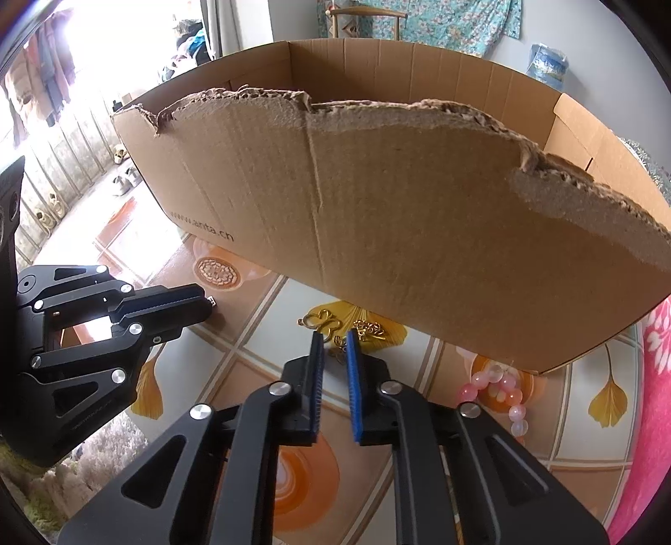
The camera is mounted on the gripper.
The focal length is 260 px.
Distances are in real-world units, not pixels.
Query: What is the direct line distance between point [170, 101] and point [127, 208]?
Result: I'd say 14.9 centimetres.
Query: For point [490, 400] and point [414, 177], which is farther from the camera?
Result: The farther one is point [490, 400].
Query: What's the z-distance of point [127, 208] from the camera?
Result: Its depth is about 21.8 centimetres.
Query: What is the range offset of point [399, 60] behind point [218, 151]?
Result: 9.5 centimetres farther.
